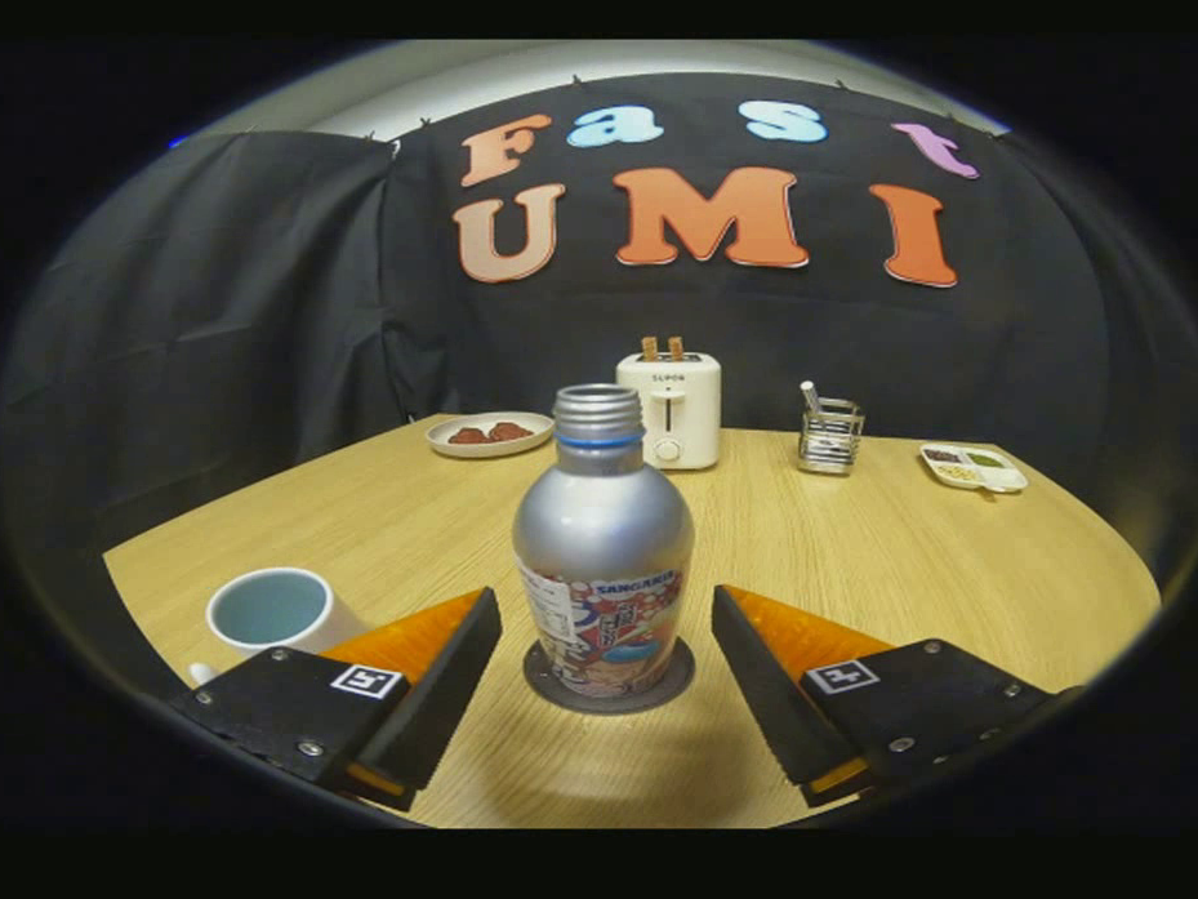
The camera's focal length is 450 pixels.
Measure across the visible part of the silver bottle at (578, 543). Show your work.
Actual size ≈ 5.4 cm
Endpoints: (513, 543), (693, 543)
Size in pixels = 693 - 513 = 180 px
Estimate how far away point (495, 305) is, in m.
0.882
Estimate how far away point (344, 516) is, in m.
0.375
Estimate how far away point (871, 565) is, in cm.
25.3
